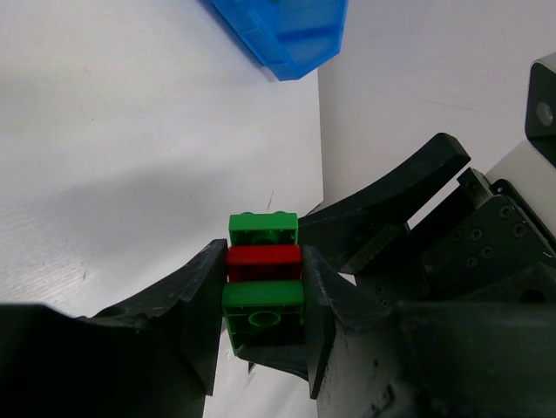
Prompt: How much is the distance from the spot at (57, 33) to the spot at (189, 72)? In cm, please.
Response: 14.3

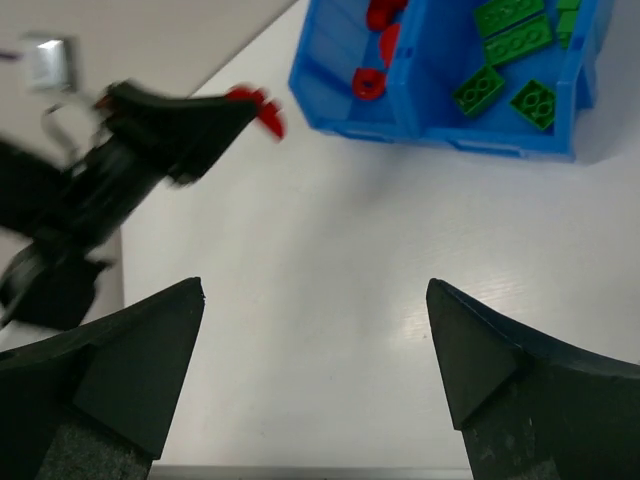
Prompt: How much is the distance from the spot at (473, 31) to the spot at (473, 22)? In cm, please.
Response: 0.9

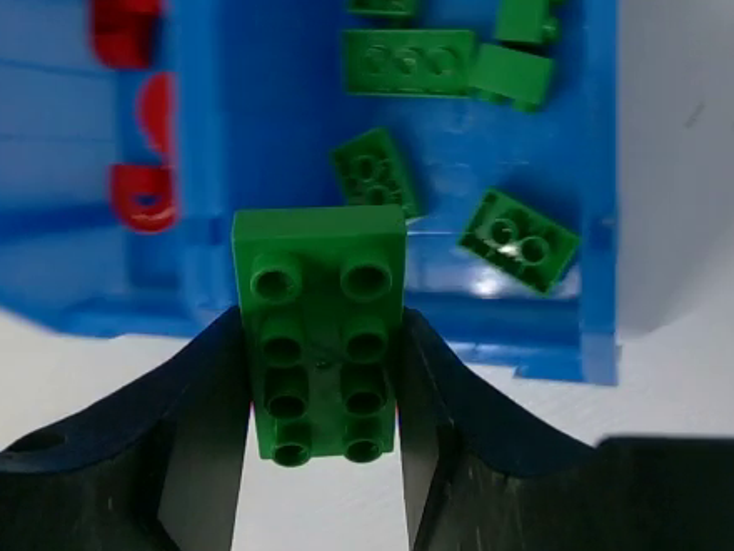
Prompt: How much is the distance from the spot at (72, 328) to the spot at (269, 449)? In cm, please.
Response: 25.9

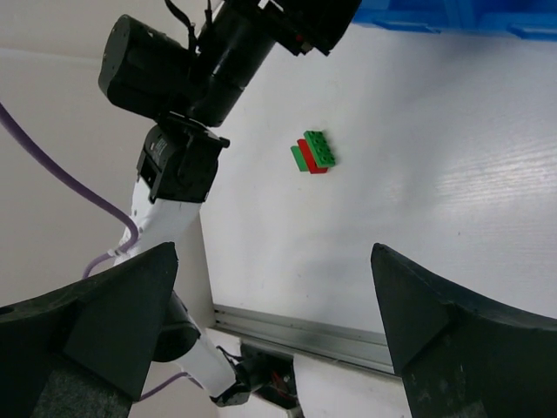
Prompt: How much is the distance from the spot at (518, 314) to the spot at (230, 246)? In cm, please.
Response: 78.6

